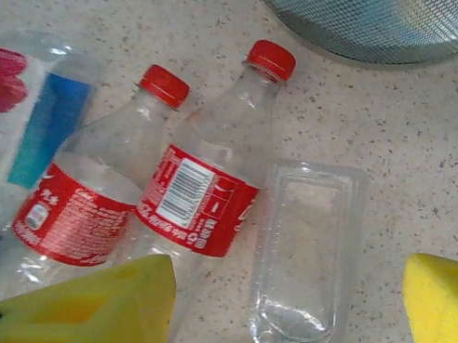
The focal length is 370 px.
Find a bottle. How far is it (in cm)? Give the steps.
Pixel: (69, 224)
Edge pixels: (46, 172), (129, 216)
Size in the image = sqrt((129 - 46)**2 + (216 - 172)**2) = 94 px
Real size ~ 5.3 cm
Depth = focal length * real size / size in the image = 370 * 5.3 / 94 = 20.9 cm
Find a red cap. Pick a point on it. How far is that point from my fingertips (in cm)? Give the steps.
Where the fingertips would meet: at (287, 272), depth ~ 9.3 cm
Red cap: at (157, 82), depth ~ 22.6 cm
Forward = object depth - fingertip depth = 22.6 - 9.3 = 13.3 cm
Right of the fingertips ~ -7.9 cm
Down from the fingertips ~ -6.9 cm
Straight-line distance = sqrt(forward**2 + right**2 + down**2) = sqrt(13.3**2 + (-7.9)**2 + (-6.9)**2) = 16.9 cm
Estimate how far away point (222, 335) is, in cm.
24.3
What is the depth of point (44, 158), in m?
0.246
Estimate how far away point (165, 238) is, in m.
0.196
